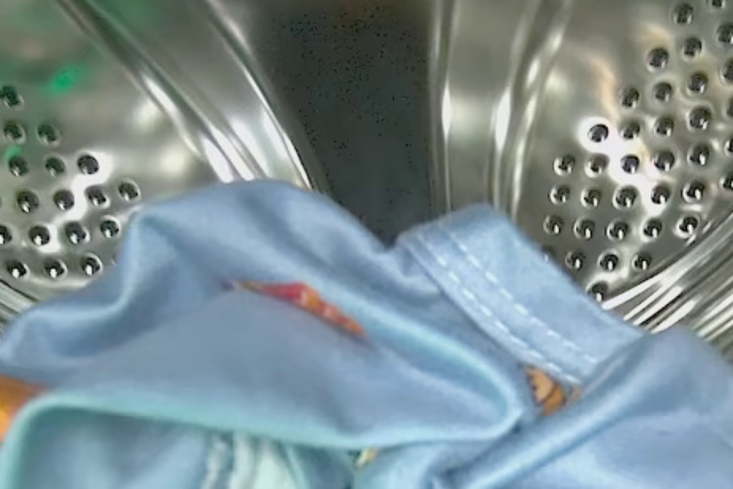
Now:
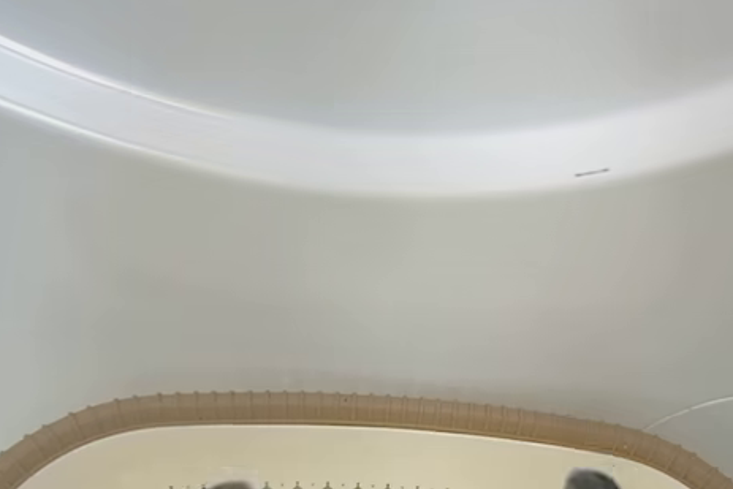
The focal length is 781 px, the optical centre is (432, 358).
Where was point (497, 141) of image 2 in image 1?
out of view
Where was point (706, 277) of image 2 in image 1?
out of view
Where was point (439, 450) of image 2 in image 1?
out of view
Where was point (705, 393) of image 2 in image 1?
out of view
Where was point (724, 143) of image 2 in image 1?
out of view
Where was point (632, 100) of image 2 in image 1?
out of view
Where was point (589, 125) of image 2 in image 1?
out of view
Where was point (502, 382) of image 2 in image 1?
out of view
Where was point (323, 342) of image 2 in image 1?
out of view
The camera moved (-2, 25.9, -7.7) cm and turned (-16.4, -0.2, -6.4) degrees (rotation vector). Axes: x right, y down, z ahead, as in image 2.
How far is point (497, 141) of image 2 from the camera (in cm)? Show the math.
In image 1: out of view, so can't triangulate
Depth ≈ 23.8 cm
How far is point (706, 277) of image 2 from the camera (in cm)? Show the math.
In image 1: out of view, so can't triangulate
Depth ≈ 27.3 cm
